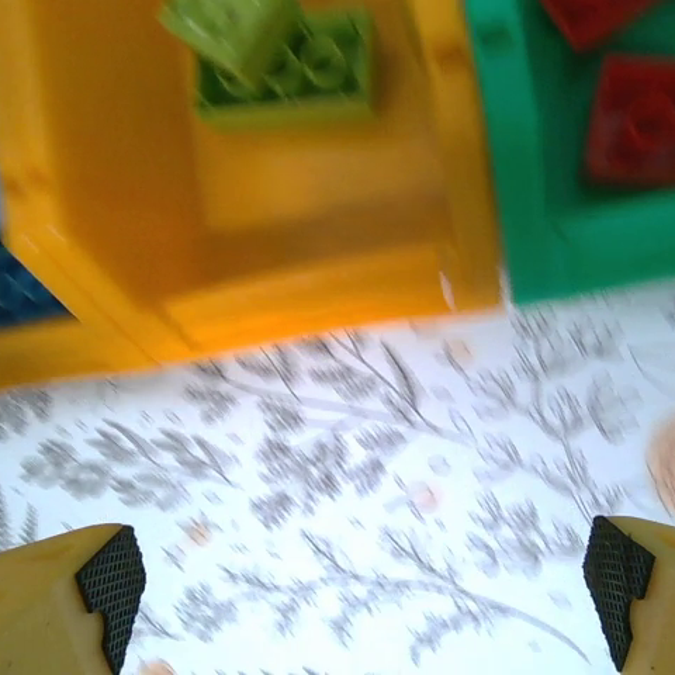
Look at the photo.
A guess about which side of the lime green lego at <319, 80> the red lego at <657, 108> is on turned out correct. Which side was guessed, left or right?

right

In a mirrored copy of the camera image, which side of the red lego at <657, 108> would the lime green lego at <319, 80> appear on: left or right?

right

